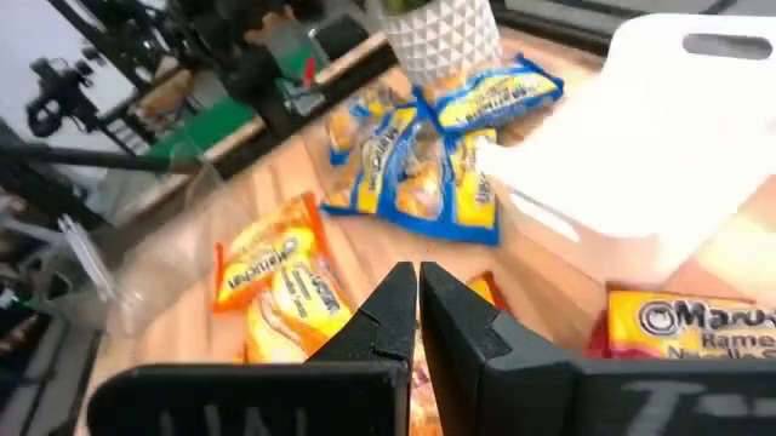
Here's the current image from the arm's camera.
Question: What's the distance between the gripper's fingertips and the blue-and-yellow noodle packet at 478,101?
Answer: The blue-and-yellow noodle packet at 478,101 is 0.362 meters away.

